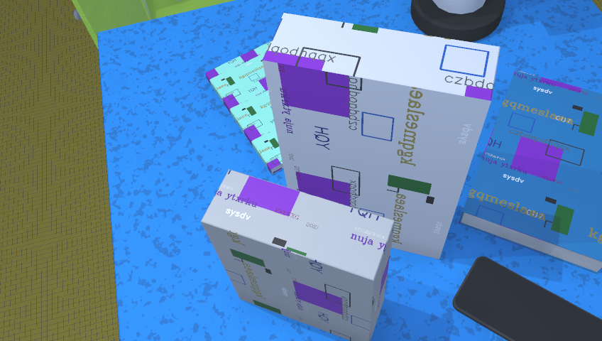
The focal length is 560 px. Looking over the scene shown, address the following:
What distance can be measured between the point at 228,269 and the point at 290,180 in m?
0.117

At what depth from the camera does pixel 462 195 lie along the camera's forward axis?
2.342ft

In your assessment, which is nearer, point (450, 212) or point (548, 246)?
point (450, 212)

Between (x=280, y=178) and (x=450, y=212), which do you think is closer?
(x=450, y=212)

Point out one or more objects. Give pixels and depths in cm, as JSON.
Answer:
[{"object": "box", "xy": [380, 119], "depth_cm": 47.7}, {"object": "book", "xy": [543, 172], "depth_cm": 68.6}]

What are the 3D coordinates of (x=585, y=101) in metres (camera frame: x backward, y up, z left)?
(-0.738, 0.091, -0.374)

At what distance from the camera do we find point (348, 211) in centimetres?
48.5

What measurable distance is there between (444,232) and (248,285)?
22.0 centimetres

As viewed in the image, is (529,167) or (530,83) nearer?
(529,167)

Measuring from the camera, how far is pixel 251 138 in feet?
2.532

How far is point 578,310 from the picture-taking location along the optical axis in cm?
61.8

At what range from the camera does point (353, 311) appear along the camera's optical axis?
1.757 ft

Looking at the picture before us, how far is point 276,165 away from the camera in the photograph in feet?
2.442

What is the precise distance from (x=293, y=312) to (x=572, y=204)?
351 mm

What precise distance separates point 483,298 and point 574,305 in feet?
0.323

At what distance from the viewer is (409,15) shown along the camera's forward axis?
2.925ft

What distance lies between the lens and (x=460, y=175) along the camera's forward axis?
1.677 ft

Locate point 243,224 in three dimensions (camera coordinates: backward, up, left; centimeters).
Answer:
(-48.6, -4.7, 5.0)
